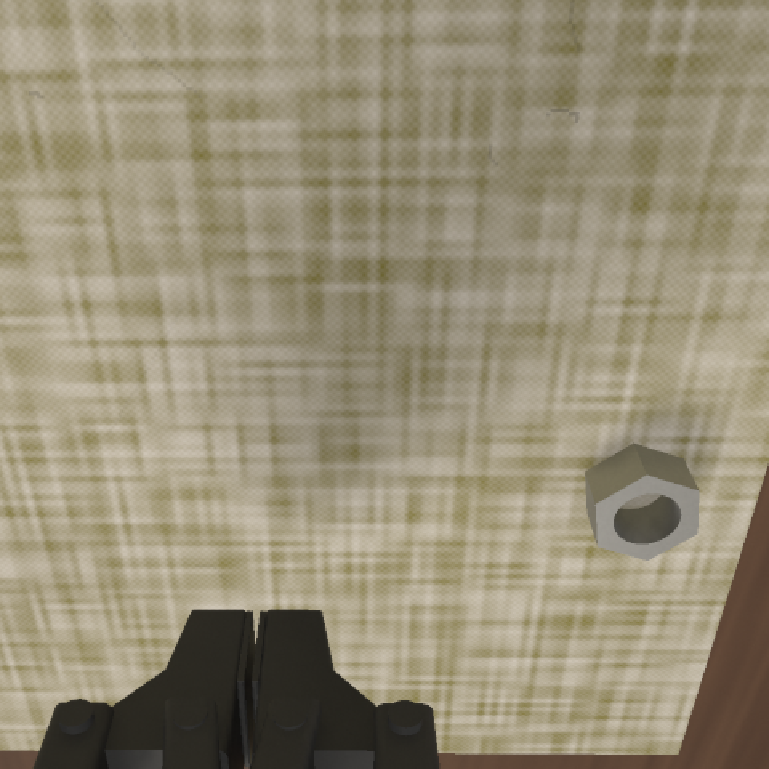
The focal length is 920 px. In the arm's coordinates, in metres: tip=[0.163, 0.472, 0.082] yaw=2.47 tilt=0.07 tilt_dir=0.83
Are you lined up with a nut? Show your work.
Nut: pixel (649, 519)
Spot straight below the gripper: (270, 553)
Offset right in the image: about 0.065 m
Offset up in the image: about 0.012 m
Image right, in the arm's axes = (cos(yaw), sin(yaw)) = (cos(2.47), sin(2.47)) = (-0.783, 0.622)
Image up, in the arm's axes = (-sin(yaw), cos(yaw)) = (-0.622, -0.783)
Move = offset right * image right + offset up * image up = 0.065 * (-0.783, 0.622) + 0.012 * (-0.622, -0.783) = (-0.058, 0.031) m
New position = tip + move = (0.163, 0.472) + (-0.058, 0.031) = (0.105, 0.503) m
Distance to move = sqrt((-0.058)^2 + 0.031^2) = 0.066 m
Lined up (within 0.02 m)? 0.066 >= 0.02, so no
